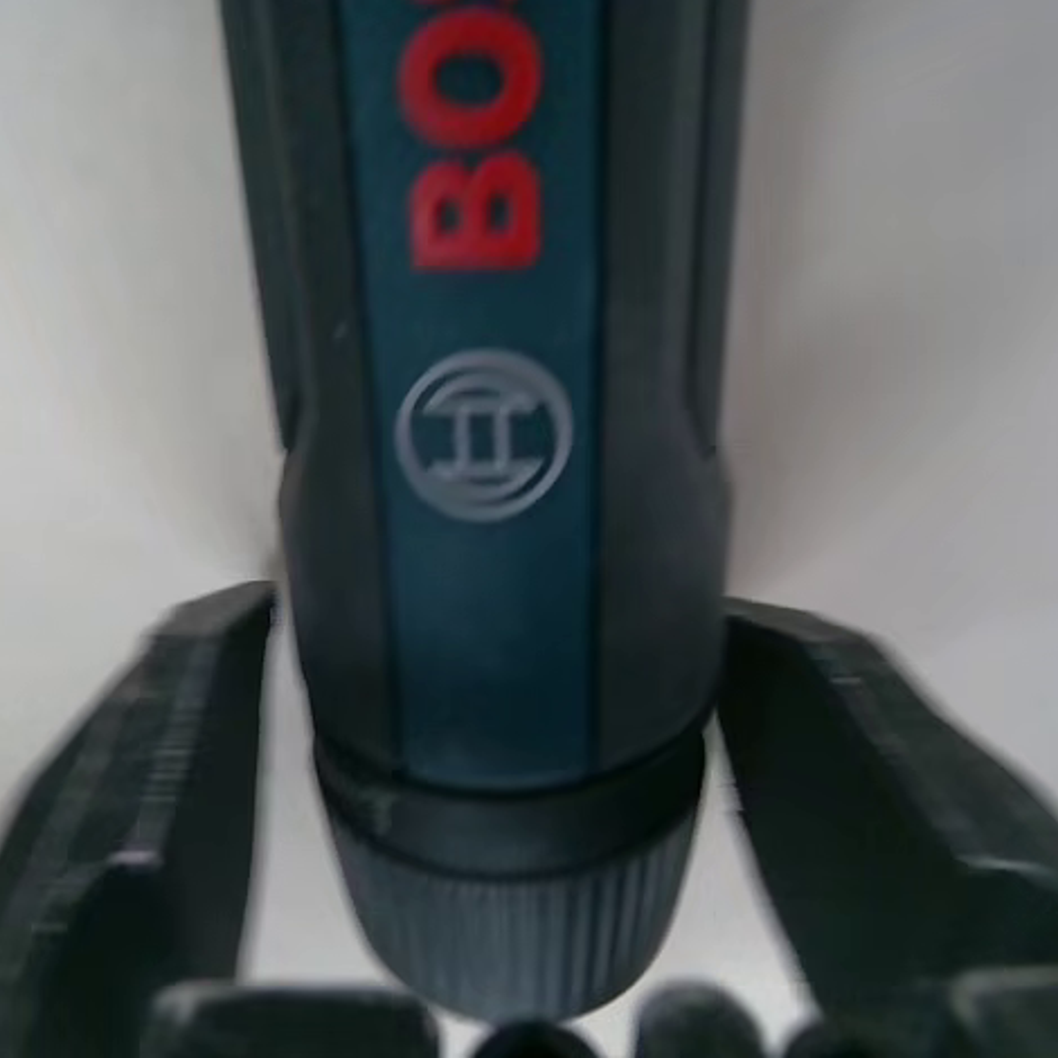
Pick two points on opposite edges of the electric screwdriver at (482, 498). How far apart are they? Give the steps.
Real size ≈ 3.6 cm
Opposite edges: (280, 498), (725, 498)
Size in pixels = 725 - 280 = 445 px
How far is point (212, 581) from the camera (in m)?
0.096
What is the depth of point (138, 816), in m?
0.061
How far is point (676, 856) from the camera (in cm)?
8.2
